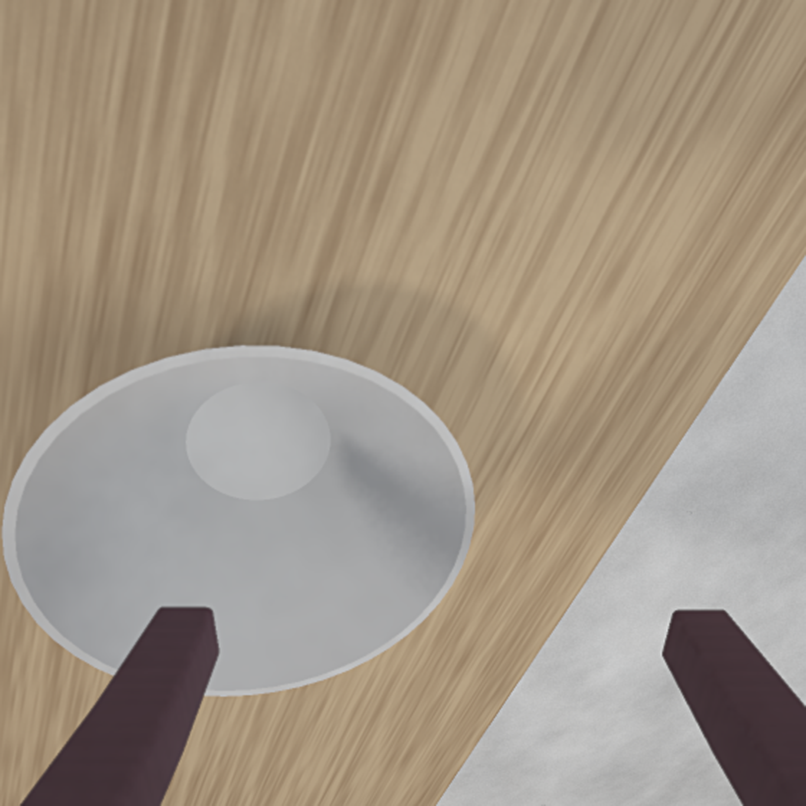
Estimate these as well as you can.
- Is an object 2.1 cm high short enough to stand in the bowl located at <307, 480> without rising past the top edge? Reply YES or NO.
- YES
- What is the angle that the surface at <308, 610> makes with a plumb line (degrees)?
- 32 deg
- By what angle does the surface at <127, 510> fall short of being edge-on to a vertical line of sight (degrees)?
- 33 deg
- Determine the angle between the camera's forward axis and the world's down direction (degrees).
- 32 deg
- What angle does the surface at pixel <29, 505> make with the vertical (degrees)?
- 30 deg
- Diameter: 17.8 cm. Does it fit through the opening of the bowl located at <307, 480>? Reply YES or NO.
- NO
